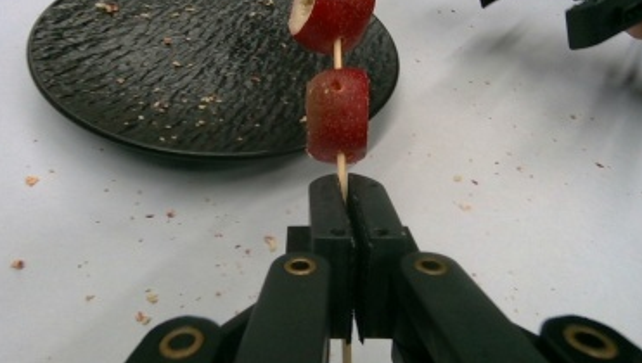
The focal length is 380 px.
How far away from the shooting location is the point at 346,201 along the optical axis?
0.334ft

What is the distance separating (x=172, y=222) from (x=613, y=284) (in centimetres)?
20.2

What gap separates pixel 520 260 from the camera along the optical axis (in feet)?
0.582

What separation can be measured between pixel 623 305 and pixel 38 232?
25.3cm

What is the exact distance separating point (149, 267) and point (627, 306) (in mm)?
206

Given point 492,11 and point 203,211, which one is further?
point 492,11

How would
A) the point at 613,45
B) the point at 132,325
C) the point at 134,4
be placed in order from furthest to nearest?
the point at 613,45, the point at 134,4, the point at 132,325

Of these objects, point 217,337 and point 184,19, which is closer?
point 217,337

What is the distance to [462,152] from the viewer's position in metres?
0.220

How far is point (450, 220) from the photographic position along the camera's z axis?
0.186 metres

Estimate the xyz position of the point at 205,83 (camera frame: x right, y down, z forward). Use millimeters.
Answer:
(-65, -55, 209)

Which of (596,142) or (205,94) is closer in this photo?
(205,94)

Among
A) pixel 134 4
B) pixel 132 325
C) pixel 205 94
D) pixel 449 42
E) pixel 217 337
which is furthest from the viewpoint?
pixel 449 42

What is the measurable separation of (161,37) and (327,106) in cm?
17.9

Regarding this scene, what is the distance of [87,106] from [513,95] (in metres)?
0.262

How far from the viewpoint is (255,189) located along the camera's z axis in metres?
0.180

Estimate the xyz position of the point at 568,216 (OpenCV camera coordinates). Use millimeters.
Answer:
(129, 19, 200)

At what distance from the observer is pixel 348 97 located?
0.323 ft

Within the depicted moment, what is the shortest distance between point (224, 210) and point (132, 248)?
0.041 m

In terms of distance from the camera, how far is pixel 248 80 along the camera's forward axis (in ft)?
0.711

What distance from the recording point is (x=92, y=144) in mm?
181

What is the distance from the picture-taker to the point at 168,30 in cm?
23.5

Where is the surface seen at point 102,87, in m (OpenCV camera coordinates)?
(-0.111, -0.048, 0.186)
